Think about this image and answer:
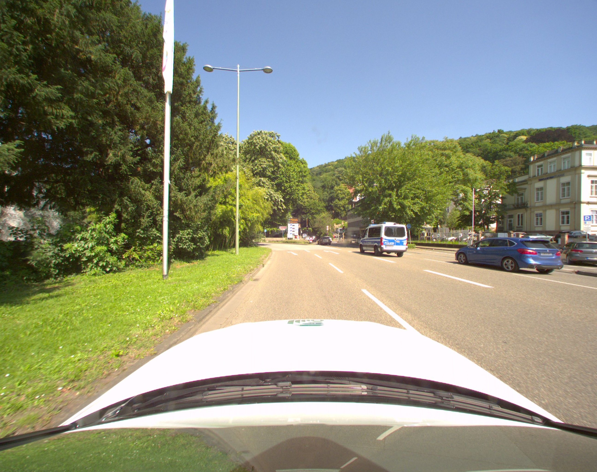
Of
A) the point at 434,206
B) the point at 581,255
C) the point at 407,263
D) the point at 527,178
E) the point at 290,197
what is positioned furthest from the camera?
the point at 290,197

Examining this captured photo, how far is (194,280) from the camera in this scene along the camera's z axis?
6.49 m

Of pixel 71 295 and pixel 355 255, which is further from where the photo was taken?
pixel 355 255

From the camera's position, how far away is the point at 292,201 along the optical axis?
60.9 meters

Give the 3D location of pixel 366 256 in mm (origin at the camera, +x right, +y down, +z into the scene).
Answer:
(4477, 1519, 15775)

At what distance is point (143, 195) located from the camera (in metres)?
8.16

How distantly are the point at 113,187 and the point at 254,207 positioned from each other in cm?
1521

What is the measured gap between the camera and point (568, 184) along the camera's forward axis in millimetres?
34193

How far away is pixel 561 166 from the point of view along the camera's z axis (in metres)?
34.4

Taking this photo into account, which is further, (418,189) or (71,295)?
(418,189)

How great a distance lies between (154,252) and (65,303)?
15.8 feet

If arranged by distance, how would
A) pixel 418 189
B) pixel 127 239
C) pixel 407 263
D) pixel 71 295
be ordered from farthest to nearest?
pixel 418 189
pixel 407 263
pixel 127 239
pixel 71 295

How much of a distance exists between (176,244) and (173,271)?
2.84 metres

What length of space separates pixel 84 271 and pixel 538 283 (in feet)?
49.4

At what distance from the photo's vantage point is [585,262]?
13.2m

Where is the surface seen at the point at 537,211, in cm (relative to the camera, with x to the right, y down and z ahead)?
(3984, -380, 3787)

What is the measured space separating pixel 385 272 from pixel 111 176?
10.9 m

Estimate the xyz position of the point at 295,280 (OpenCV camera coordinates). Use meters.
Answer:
(-0.23, 1.54, 7.64)

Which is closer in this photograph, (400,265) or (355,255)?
(400,265)

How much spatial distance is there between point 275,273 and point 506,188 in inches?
2029

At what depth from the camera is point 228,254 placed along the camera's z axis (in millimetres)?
14908

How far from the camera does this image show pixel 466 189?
3746 cm

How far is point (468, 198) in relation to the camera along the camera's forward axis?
3979 centimetres
